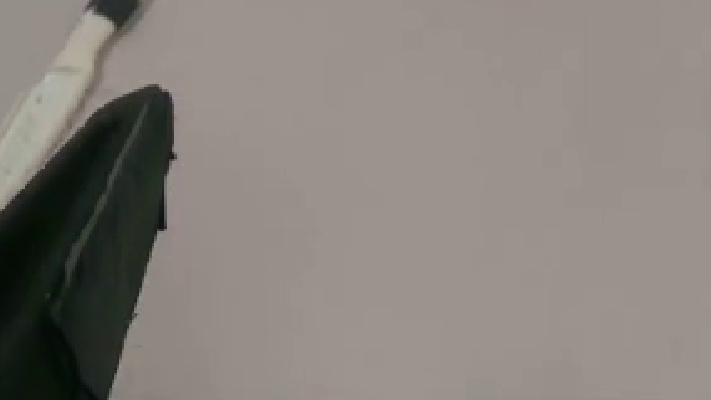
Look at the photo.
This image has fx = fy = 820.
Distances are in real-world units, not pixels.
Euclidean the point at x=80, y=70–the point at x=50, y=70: 16 millimetres.
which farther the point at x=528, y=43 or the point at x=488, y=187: The point at x=528, y=43.
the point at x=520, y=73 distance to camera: 447 millimetres.
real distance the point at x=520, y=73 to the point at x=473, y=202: 98 millimetres.
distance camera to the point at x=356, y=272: 370 millimetres.
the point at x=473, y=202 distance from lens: 392 millimetres.
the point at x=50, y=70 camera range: 448 millimetres.
